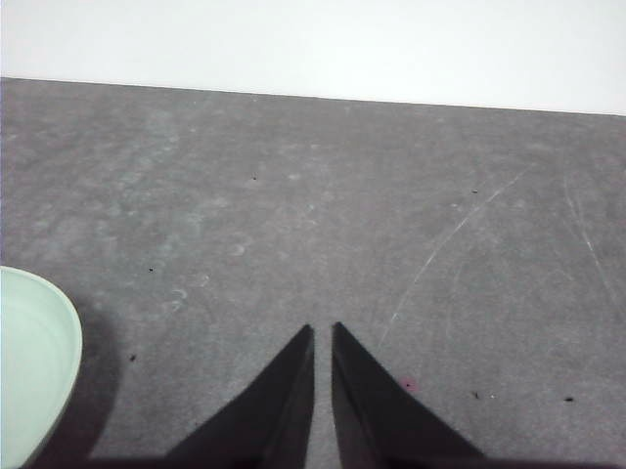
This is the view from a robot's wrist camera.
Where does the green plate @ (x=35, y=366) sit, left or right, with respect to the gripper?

I'm going with left.

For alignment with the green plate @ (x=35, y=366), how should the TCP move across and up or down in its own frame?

Shift 15.7 centimetres left and 8.4 centimetres down.

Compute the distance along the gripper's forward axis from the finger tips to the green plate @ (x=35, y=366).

About 9.6 centimetres, forward only.

